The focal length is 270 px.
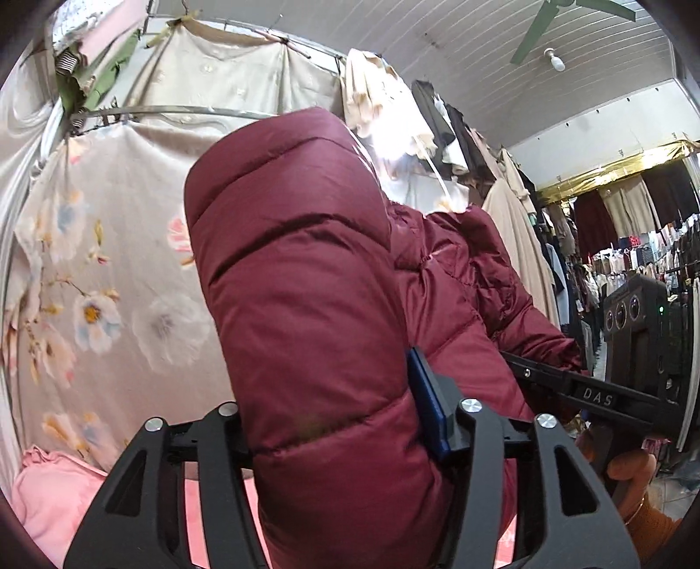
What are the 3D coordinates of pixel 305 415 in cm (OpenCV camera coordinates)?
(-1.2, 3.5, 6.4)

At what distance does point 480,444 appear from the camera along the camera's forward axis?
0.057 m

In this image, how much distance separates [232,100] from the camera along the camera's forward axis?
75.6 centimetres

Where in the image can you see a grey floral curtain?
[88,272]

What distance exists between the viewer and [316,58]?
0.952 metres

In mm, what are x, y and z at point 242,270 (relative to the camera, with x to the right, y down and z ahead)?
(-33, -4, 78)

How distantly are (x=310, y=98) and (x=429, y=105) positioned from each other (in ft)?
1.829

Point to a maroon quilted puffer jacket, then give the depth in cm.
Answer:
(306,306), 7.3 cm

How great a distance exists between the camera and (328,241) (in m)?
0.083

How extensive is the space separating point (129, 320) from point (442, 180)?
127.2cm

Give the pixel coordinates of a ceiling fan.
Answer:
(535, 30)

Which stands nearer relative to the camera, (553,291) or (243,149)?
(243,149)

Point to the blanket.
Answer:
(57, 494)

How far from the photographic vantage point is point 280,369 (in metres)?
0.068

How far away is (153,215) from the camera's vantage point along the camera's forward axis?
0.542 metres

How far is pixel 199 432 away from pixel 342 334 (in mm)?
54

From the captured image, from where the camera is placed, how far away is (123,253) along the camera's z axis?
19.40 inches

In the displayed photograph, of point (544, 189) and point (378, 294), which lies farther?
point (544, 189)

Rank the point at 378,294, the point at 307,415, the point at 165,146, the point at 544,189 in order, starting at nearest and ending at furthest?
the point at 307,415 < the point at 378,294 < the point at 165,146 < the point at 544,189

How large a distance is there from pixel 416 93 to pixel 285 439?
1.458m

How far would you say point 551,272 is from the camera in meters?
1.023
